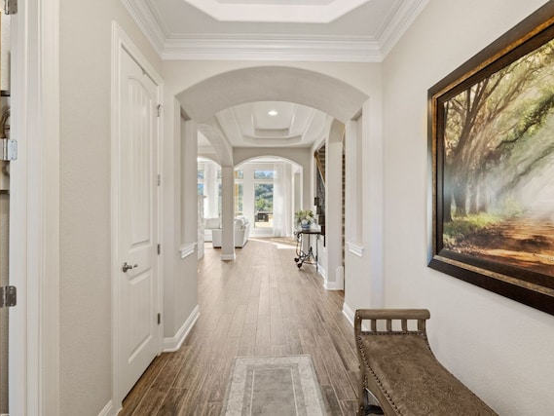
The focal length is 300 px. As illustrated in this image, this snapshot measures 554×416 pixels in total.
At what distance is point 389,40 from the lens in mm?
2601

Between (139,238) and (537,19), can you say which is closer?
(537,19)

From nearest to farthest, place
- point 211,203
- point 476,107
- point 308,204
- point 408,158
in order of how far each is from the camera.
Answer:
point 476,107 < point 408,158 < point 308,204 < point 211,203

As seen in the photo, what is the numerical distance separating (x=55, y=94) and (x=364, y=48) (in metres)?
2.53

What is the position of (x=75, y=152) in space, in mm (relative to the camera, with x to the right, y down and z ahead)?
(-1008, -277, 1493)

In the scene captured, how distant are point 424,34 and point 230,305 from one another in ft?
11.5

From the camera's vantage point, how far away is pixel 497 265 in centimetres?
136

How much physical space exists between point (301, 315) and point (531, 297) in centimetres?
268

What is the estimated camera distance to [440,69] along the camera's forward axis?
1.89 metres

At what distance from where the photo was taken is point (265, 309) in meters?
3.78

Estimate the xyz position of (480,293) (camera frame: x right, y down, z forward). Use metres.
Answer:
(1.01, 0.43, 1.50)

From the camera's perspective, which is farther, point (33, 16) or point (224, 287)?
point (224, 287)

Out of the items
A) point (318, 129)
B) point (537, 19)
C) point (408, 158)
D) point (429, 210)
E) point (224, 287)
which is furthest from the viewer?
point (318, 129)

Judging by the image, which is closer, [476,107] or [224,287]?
[476,107]

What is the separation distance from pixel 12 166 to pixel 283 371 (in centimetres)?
217

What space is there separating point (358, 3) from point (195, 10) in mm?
1259

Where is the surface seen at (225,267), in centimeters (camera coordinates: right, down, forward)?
(-111, 127, 642)

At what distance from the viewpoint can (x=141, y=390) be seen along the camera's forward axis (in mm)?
2146

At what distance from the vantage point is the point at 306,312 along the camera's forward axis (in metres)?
3.70

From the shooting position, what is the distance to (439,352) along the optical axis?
1867 mm

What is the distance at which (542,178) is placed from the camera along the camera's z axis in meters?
1.13

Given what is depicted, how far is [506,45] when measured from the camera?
1.32 metres

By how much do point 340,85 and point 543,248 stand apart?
2289mm
